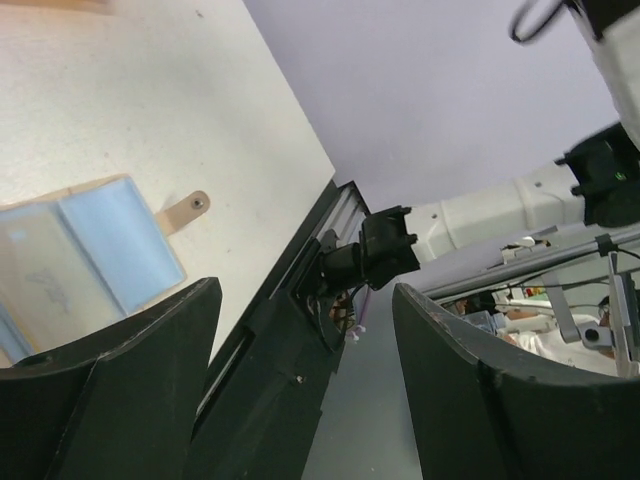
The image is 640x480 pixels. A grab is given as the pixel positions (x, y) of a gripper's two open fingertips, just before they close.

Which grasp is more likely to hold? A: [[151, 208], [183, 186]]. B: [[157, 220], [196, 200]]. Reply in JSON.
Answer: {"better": "B", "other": "slips"}

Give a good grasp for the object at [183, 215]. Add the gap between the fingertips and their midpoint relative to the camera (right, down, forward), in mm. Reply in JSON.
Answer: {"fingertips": [[167, 193], [192, 233]], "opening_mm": 43, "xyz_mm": [-126, -28, 359]}

